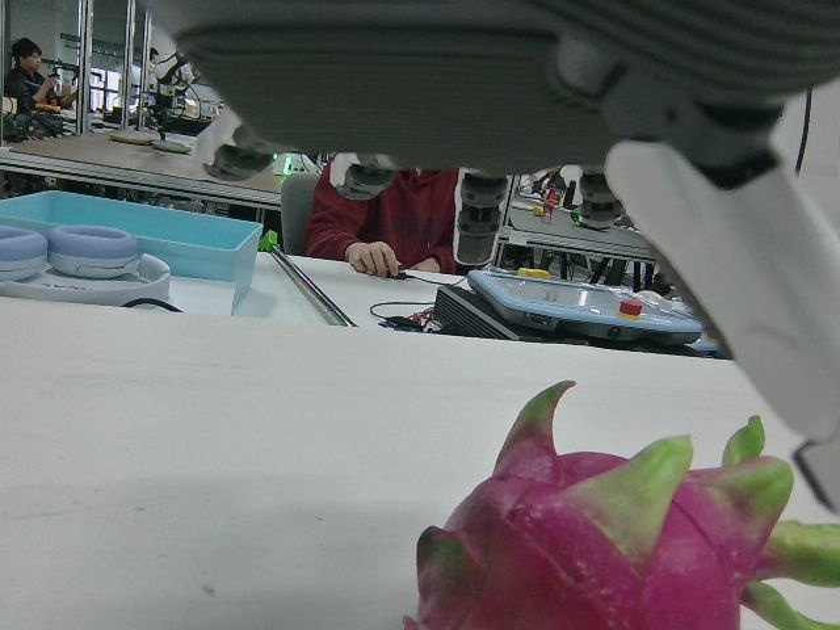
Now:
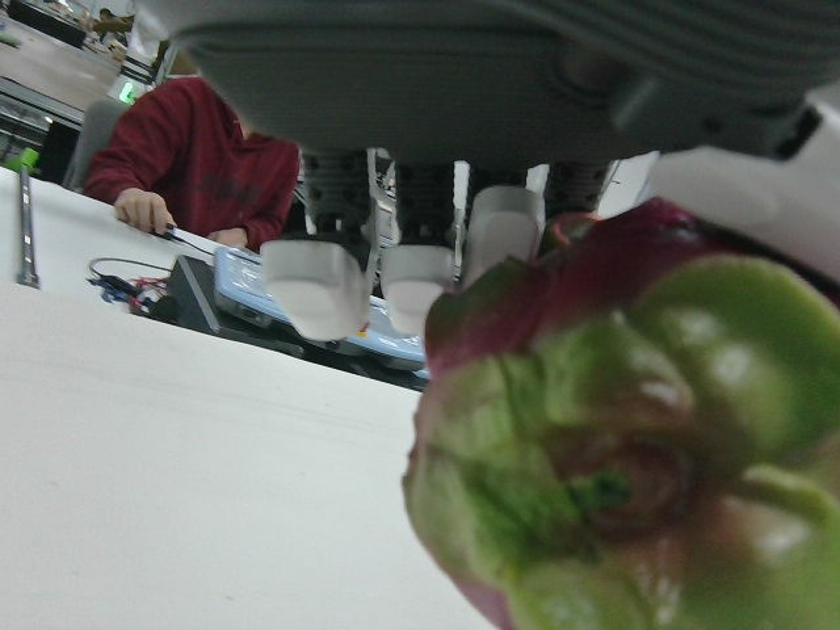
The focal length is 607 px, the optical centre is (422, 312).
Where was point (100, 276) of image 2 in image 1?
[385, 318]
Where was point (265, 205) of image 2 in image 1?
[445, 232]
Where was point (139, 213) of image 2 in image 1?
[375, 261]
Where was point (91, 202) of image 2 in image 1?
[331, 263]
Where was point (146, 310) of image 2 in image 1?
hidden
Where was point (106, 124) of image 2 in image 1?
[300, 196]
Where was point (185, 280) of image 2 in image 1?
[459, 305]
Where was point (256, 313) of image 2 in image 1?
[543, 318]
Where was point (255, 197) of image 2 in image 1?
[437, 226]
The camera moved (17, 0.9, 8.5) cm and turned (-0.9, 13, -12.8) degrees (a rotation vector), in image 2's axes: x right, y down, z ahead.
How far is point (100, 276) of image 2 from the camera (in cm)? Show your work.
In image 1: (385, 318)
Lens distortion: small
Corrected for the turn = (385, 318) rotated by (0.9, -13, 12.8) degrees = (244, 284)
Disparity in x = 244 - 100 = 144 px
Pixels from centre = 244 - 422 = -178 px
Depth = (focal length * move right - pixels from centre * move ahead) / disparity = (607 * 17 - (-178) * 8.5) / 144 = (10319 - (-1513)) / 144 = 11832 / 144 = 82.2 cm
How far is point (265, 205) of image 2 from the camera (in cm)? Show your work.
In image 1: (445, 232)
Lens distortion: small
Corrected for the turn = (445, 232) rotated by (0.9, -13, 12.8) degrees = (326, 213)
Disparity in x = 326 - 265 = 61 px
Pixels from centre = 326 - 422 = -96 px
Depth = (focal length * move right - pixels from centre * move ahead) / disparity = (607 * 17 - (-96) * 8.5) / 61 = (10319 - (-816)) / 61 = 11135 / 61 = 182.5 cm
